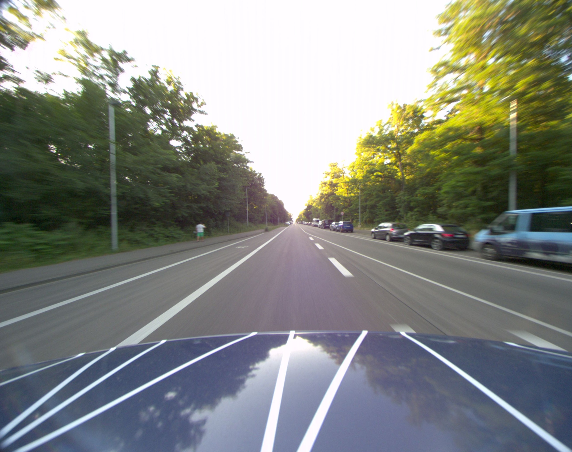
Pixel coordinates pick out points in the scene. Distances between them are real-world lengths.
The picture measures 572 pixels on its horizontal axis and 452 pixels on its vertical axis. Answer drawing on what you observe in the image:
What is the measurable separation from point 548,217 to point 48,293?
584 inches

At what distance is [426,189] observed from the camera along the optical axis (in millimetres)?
23260

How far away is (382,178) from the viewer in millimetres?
34780

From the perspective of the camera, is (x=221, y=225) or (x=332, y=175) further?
(x=332, y=175)

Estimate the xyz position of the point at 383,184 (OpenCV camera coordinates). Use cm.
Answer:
(1497, -635, 3201)

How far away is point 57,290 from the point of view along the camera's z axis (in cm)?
636

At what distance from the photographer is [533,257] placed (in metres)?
6.65

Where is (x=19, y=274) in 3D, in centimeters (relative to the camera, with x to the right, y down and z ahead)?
(-973, 176, 820)

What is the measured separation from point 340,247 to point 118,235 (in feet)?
47.0

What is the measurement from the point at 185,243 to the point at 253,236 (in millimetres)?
10343

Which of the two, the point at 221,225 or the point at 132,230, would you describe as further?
the point at 221,225

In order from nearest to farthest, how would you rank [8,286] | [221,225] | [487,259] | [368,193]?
[8,286] < [487,259] < [221,225] < [368,193]

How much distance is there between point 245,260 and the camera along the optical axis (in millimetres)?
9719

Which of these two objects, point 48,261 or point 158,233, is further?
point 158,233

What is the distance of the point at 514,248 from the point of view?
7.27m

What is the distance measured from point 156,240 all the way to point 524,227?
20.4 metres

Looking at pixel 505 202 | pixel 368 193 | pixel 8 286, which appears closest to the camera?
pixel 8 286

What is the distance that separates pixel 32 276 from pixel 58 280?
1555 millimetres

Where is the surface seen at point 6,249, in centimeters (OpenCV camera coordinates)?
(-1048, 88, 842)

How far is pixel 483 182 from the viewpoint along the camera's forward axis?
15.0 m

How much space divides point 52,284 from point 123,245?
6119 millimetres

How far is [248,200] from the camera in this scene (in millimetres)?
50602

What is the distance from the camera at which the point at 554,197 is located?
13847 millimetres
